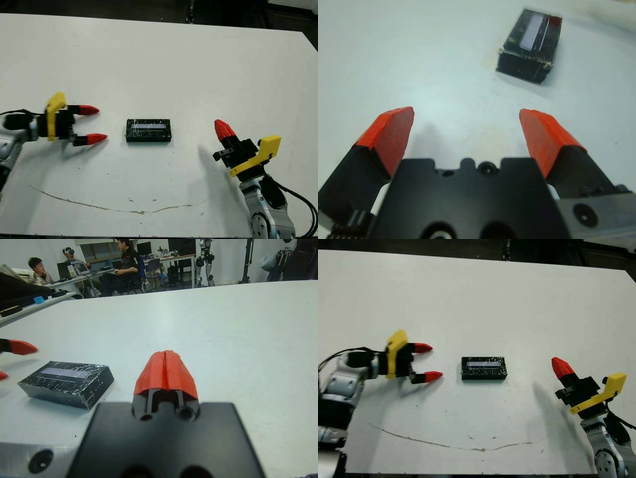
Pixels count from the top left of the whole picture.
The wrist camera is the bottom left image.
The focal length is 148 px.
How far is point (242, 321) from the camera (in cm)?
29.5
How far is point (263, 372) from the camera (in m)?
0.18
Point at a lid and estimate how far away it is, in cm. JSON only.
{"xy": [67, 382], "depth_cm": 18.3}
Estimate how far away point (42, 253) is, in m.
2.23
